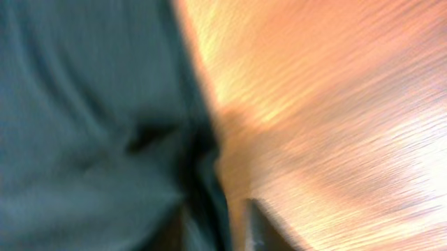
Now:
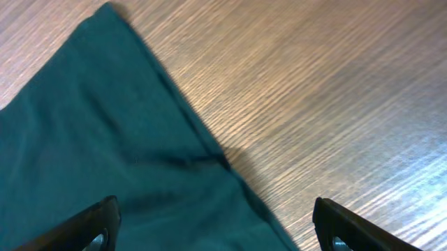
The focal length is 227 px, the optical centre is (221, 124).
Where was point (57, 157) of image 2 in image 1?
[48, 95]
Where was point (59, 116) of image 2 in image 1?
[46, 40]
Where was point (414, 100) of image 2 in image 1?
out of view
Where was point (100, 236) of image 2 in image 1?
on the gripper
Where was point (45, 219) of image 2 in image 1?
[38, 168]
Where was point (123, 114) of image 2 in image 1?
[131, 43]
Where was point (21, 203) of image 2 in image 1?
[10, 146]
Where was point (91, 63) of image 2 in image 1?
out of view
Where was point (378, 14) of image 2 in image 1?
out of view
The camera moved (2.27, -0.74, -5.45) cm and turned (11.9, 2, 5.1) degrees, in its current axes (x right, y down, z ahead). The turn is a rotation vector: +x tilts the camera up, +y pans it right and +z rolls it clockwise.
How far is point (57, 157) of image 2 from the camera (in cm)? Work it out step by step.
In image 1: (48, 95)
Lens distortion: small
Corrected for the turn = (48, 95) rotated by (-11.9, -2, -5.1) degrees = (35, 158)
Shift in x = 35 - 57 = -22 px
Pixels from centre = 35 - 221 = -186 px
Depth = (focal length * move right - pixels from centre * move ahead) / shift = (227 * 2.27 - (-186) * (-5.45)) / (-22) = (515.29 - 1013.7) / (-22) = -498.41 / (-22) = 22.7 cm
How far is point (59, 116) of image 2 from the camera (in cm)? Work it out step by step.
In image 1: (46, 40)
Lens distortion: small
Corrected for the turn = (46, 40) rotated by (-11.9, -2, -5.1) degrees = (37, 104)
Shift in x = 37 - 59 = -22 px
Pixels from centre = 37 - 221 = -184 px
Depth = (focal length * move right - pixels from centre * move ahead) / shift = (227 * 2.27 - (-184) * (-5.45)) / (-22) = (515.29 - 1002.8) / (-22) = -487.51 / (-22) = 22.2 cm
